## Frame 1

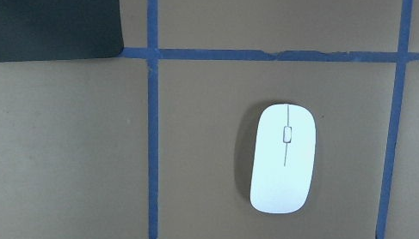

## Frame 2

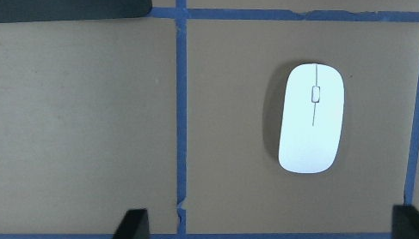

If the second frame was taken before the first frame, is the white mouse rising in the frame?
No.
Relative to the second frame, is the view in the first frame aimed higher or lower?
Higher.
